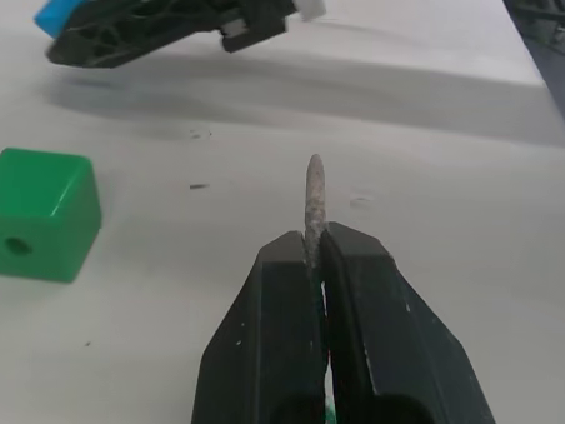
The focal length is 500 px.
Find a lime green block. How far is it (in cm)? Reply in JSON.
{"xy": [29, 215], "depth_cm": 13.7}
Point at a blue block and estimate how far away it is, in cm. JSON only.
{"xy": [60, 6], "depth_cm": 20.4}
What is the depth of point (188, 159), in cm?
20.4
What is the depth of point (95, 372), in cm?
13.4
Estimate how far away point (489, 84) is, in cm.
27.5
